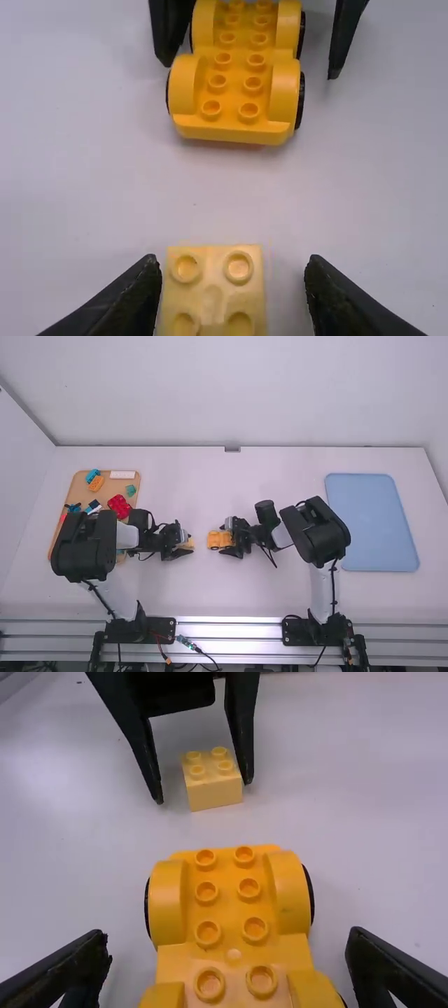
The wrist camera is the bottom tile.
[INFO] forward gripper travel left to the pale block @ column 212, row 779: 3.3 in.
